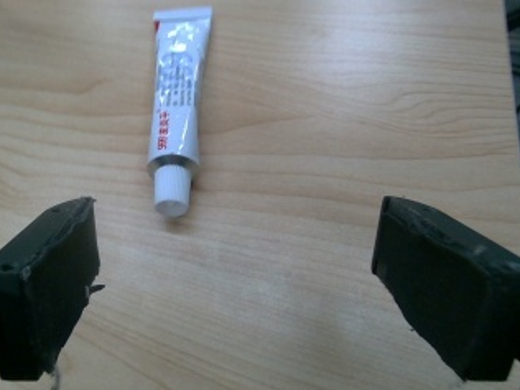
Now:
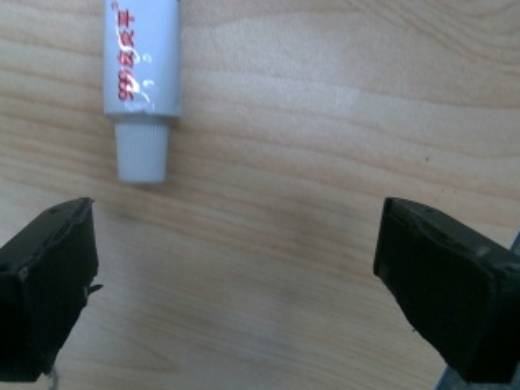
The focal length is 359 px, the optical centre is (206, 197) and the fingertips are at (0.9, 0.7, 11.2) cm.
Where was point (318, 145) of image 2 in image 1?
[309, 193]
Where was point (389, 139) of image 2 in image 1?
[365, 184]
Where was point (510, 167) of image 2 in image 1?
[483, 196]
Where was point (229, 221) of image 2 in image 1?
[244, 254]
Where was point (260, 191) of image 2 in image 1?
[268, 229]
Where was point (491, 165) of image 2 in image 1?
[464, 196]
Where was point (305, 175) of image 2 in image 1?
[303, 214]
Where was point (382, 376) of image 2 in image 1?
out of view
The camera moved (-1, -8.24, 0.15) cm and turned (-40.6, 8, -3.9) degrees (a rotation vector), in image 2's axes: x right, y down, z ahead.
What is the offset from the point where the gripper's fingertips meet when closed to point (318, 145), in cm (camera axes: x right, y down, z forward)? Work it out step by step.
Match in image 1: (309, 193)
Lens distortion: small
With the camera's turn undone = (309, 193) rotated by (40.6, -8, 3.9) degrees = (288, -103)
Disparity in y = -103 - 145 = -248 px
Pixels from centre = -103 - 197 = -300 px
Depth = (focal length * move down - pixels from centre * move ahead) / disparity = (359 * (-8.24) - (-300) * 0.15) / (-248) = (-2958.16 - (-45)) / (-248) = -2913.16 / (-248) = 11.7 cm
Right of the camera = (x - centre x) * depth / focal length = (318 - 206) * 11.7 / 359 = 3.7 cm
Down from the camera = (y - centre y) * depth / focal length = (145 - 197) * 11.7 / 359 = -1.7 cm
From the fingertips = (right, down, depth) - fingertips = (3.7, -1.7, 11.7) - (0.9, 0.7, 11.2) = (2.8, -2.4, 0.5) cm
Between the fingers? no
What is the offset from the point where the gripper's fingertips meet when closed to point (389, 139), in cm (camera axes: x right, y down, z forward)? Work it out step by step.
Match in image 1: (365, 184)
Lens distortion: small
With the camera's turn undone = (365, 184) rotated by (40.6, -8, 3.9) degrees = (358, -108)
Disparity in y = -108 - 139 = -247 px
Pixels from centre = -108 - 197 = -305 px
Depth = (focal length * move down - pixels from centre * move ahead) / disparity = (359 * (-8.24) - (-305) * 0.15) / (-247) = (-2958.16 - (-45.75)) / (-247) = -2912.41 / (-247) = 11.8 cm
Right of the camera = (x - centre x) * depth / focal length = (389 - 206) * 11.8 / 359 = 6.0 cm
Down from the camera = (y - centre y) * depth / focal length = (139 - 197) * 11.8 / 359 = -1.9 cm
From the fingertips = (right, down, depth) - fingertips = (6.0, -1.9, 11.8) - (0.9, 0.7, 11.2) = (5.1, -2.6, 0.6) cm
Between the fingers? no
